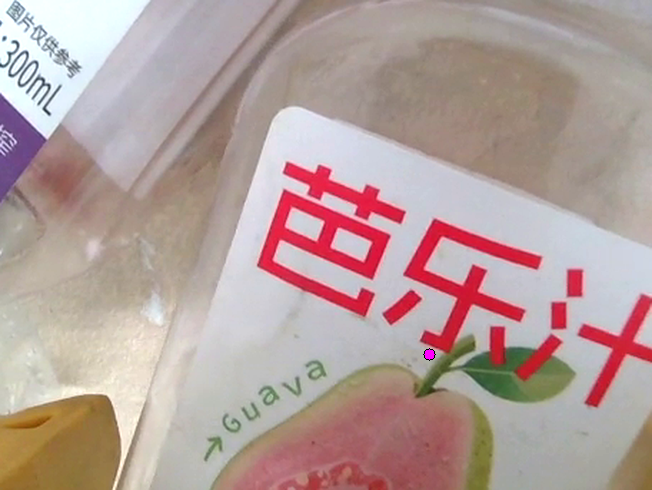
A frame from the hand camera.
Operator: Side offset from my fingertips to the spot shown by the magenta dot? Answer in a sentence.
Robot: The lateral offset of the spot shown by the magenta dot from the gripper fingertips is 0.8 centimetres right.
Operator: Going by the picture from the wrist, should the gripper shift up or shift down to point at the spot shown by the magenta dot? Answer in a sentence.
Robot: As shown by the wrist cam, the gripper reaches the spot shown by the magenta dot in aim by moving up.
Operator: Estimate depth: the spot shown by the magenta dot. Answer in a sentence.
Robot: From where the picture was taken, the spot shown by the magenta dot is about 6.1 centimetres away.
